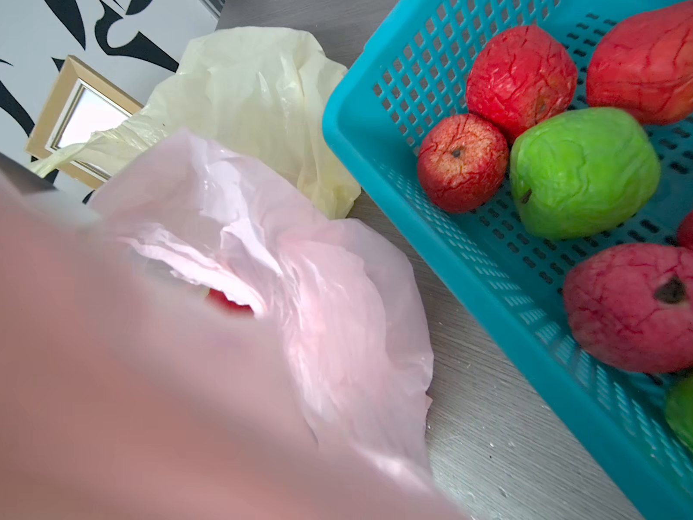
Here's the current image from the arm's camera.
Q: Should a planner that only sees the right half of the picture be able to grasp the green apple at (584, 161)?
A: yes
Q: Which way, left or right, should you tell someone standing behind the camera and facing the same way to turn so the teal basket at (509, 257) is straight ahead?
A: right
Q: Camera's-eye view: which sideways move, left or right, would risk hitting the green apple at (584, 161)?
A: right
